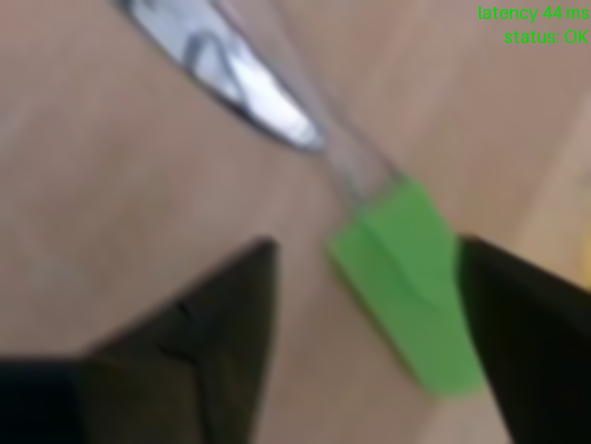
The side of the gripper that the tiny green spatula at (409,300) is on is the right.
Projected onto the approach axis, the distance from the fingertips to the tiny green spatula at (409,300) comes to 0.02 m.
